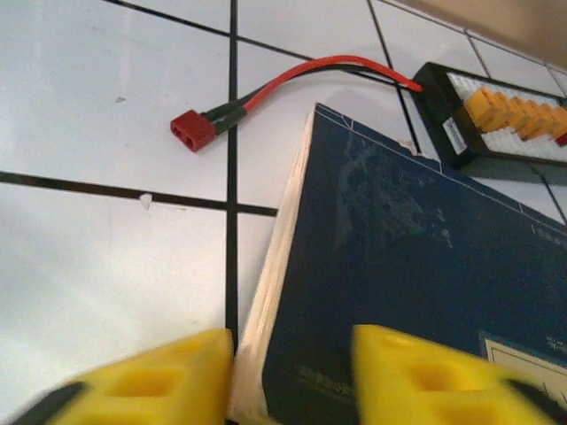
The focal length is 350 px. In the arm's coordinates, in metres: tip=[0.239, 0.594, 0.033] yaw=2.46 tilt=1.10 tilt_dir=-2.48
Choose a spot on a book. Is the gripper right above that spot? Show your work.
Book: pixel (388, 239)
Going straight down, the gripper lands at: (291, 345)
Gap right in the picture ≈ 0.038 m
Gap up in the picture ≈ 0.039 m
Picture right, in the arm's axes = (cos(yaw), sin(yaw)) = (cos(2.46), sin(2.46)) = (-0.777, 0.630)
Picture up, in the arm's axes = (-sin(yaw), cos(yaw)) = (-0.630, -0.777)
Move = gap right · picture right + gap up · picture up = 0.038 · (-0.777, 0.630) + 0.039 · (-0.630, -0.777) = (-0.054, -0.006) m
Target = tip + move = (0.239, 0.594) + (-0.054, -0.006) = (0.185, 0.588) m
Length of the move = √((-0.054)² + (-0.006)²) = 0.054 m
Lined up (within 0.02 m)? 0.054 ≥ 0.02, so no
